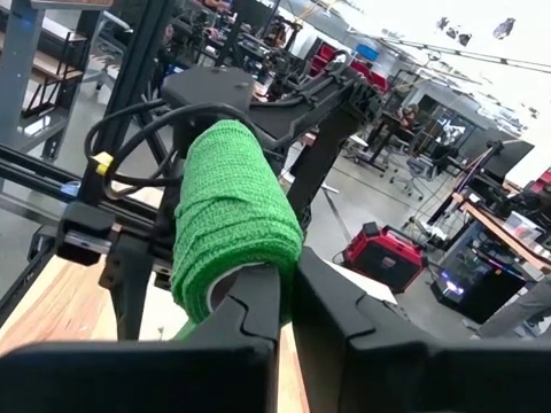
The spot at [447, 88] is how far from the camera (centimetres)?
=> 509.5
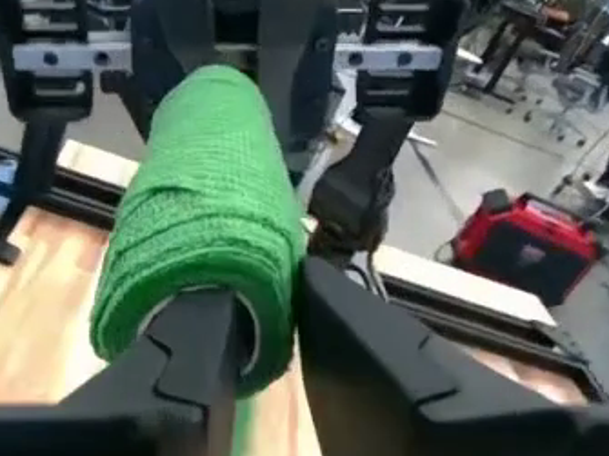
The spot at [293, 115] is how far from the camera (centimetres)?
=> 19.3
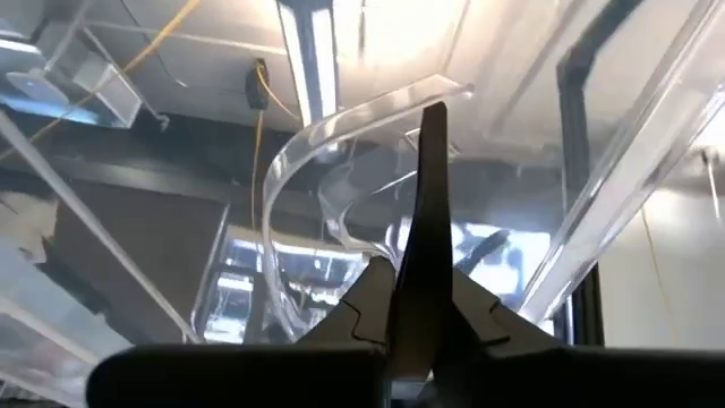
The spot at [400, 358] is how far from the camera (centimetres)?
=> 8.0
